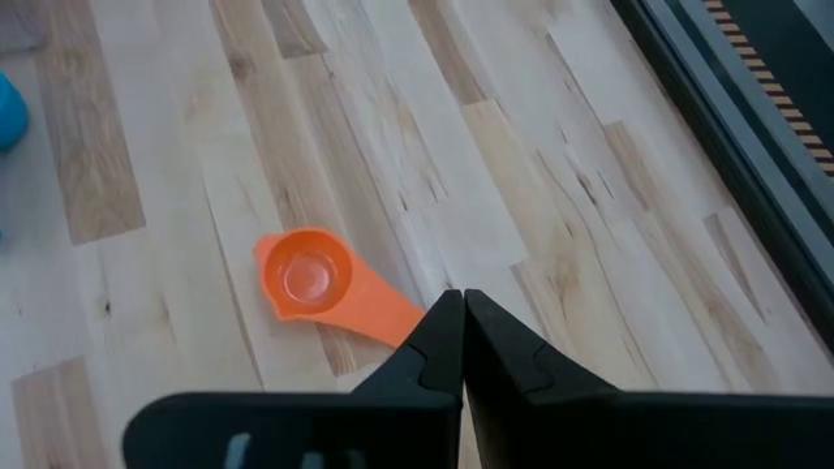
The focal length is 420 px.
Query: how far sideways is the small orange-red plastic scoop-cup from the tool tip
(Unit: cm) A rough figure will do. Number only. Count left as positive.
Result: 8
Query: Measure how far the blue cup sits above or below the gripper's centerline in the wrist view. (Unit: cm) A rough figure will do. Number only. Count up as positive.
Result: 4
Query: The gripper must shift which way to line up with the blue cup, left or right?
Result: left
